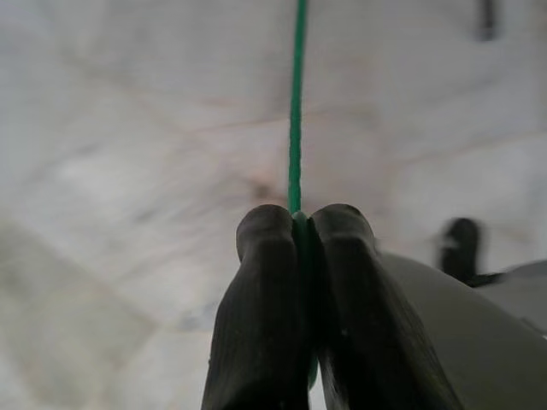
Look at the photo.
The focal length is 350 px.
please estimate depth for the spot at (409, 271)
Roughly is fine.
5 in

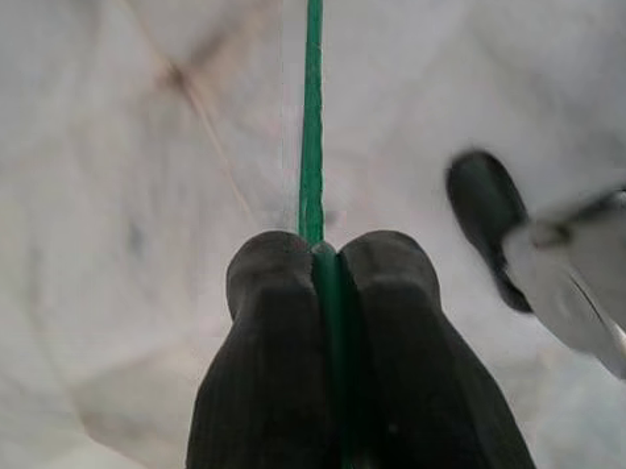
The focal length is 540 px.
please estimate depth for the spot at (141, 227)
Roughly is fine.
27 in

